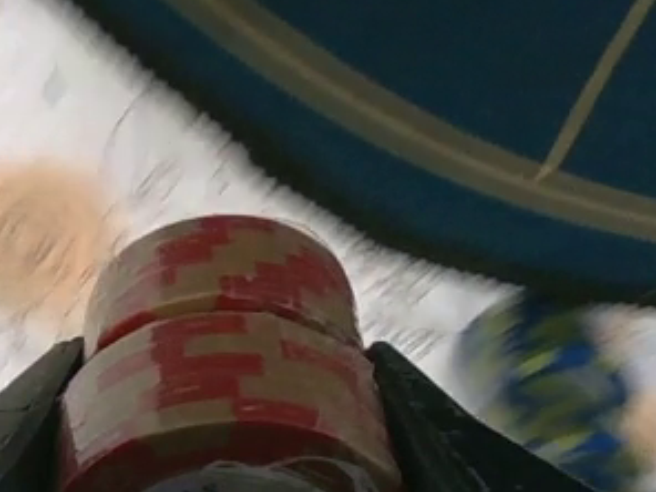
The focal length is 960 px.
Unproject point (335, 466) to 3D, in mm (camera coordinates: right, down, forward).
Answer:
(1, 22, 98)

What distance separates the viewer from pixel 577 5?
20.9 centimetres

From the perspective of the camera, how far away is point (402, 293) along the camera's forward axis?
24.5 cm

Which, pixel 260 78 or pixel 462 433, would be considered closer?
pixel 462 433

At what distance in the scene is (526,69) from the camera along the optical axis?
21.5 cm

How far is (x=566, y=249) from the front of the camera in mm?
242

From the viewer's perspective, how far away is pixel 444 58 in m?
0.209

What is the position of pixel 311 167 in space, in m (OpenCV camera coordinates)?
(-0.004, -0.018, 0.217)

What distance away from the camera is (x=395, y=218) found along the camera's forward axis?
228mm

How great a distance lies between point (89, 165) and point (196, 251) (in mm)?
94

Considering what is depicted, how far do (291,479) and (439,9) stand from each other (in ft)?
0.431

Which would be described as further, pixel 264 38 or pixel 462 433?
pixel 264 38

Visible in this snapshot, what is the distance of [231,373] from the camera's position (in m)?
0.098

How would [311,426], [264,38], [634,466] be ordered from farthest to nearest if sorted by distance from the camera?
1. [634,466]
2. [264,38]
3. [311,426]

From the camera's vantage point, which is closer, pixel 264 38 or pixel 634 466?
pixel 264 38

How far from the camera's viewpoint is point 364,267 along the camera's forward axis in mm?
239

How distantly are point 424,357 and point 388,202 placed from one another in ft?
0.173

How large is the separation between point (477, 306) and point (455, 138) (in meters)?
0.052

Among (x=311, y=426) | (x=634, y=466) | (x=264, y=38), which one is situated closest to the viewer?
(x=311, y=426)

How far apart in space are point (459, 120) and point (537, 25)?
2.6 cm

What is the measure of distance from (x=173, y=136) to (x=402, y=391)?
0.365ft

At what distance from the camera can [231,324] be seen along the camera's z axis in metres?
0.106

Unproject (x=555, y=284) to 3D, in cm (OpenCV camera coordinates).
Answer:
(5.6, 1.0, 24.7)
